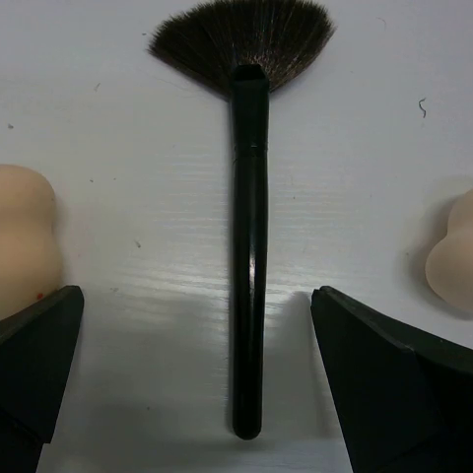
The sideways correction needed to align the end effector with the black flared-head brush near (242,48) is 0.8 in right.
From where the picture was taken, the black flared-head brush near (242,48) is about 6.6 in away.
